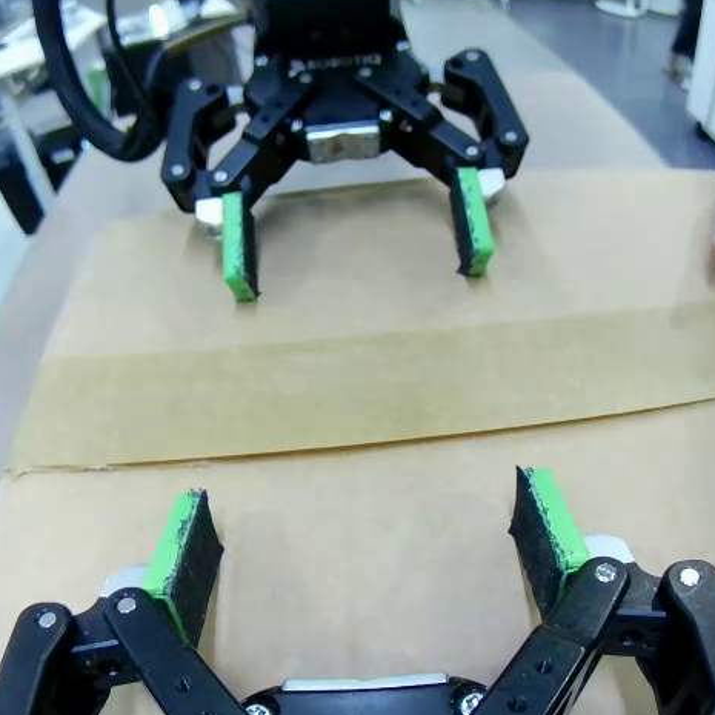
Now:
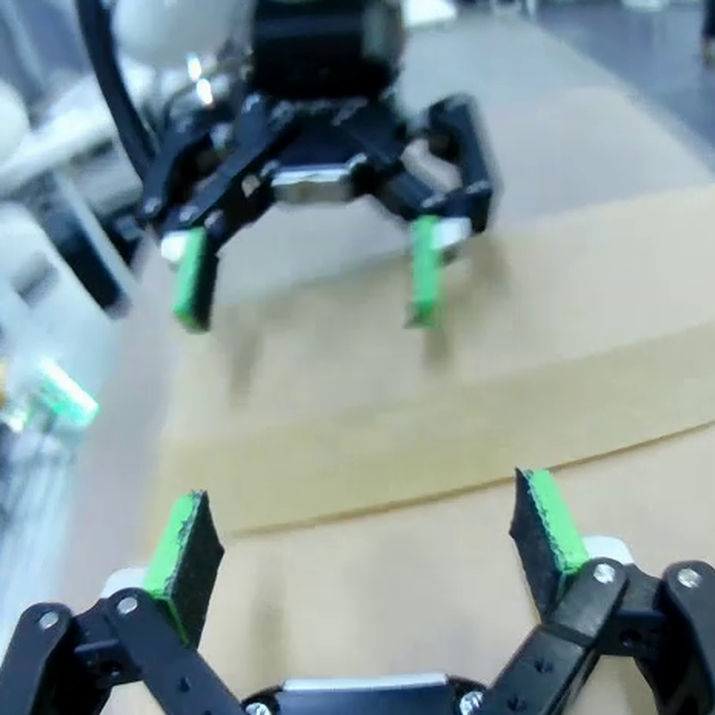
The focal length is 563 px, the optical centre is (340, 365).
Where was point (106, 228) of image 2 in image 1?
[39, 149]
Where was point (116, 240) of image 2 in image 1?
[45, 162]
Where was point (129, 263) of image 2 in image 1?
[57, 186]
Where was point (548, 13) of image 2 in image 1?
[519, 5]
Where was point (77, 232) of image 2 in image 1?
[10, 151]
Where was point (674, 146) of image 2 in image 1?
[630, 136]
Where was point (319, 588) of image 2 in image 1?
hidden
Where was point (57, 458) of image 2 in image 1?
out of view
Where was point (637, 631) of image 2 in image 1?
on the gripper
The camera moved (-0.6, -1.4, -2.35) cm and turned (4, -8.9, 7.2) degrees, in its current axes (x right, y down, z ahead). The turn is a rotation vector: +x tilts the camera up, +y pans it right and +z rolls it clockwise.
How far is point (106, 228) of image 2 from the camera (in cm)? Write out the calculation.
Same point in image 1: (39, 149)
Lens distortion: too large to triangulate
Depth by eye ≈ 178.6 cm
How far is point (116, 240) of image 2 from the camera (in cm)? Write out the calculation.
Same point in image 1: (45, 162)
Lens distortion: too large to triangulate
Depth by eye ≈ 178.0 cm
